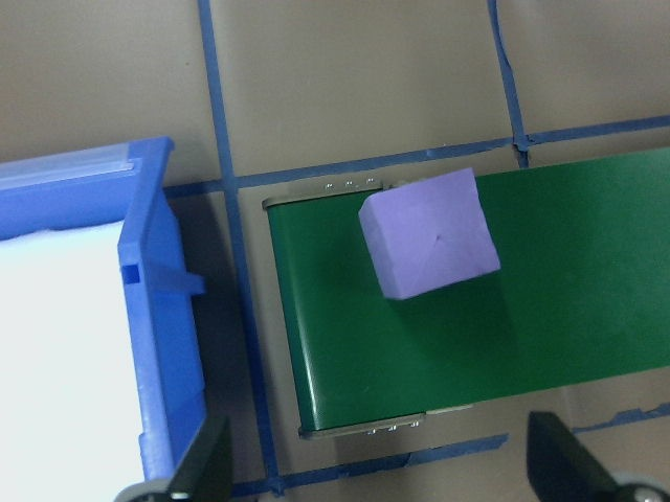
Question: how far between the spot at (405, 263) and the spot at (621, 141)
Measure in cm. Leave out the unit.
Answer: 25.4

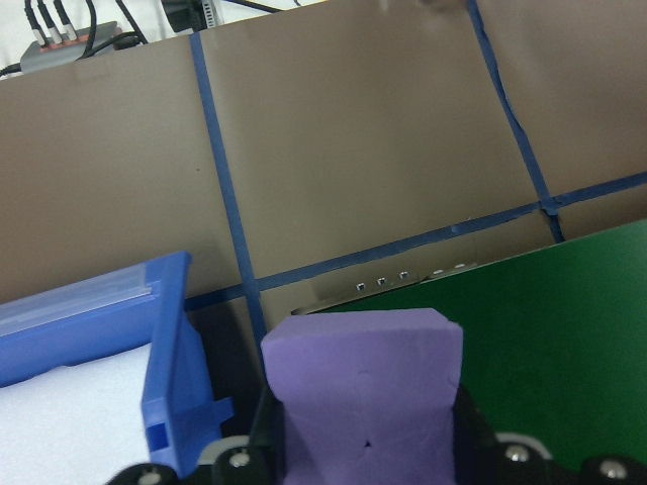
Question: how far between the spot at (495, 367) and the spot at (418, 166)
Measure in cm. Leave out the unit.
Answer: 17.2

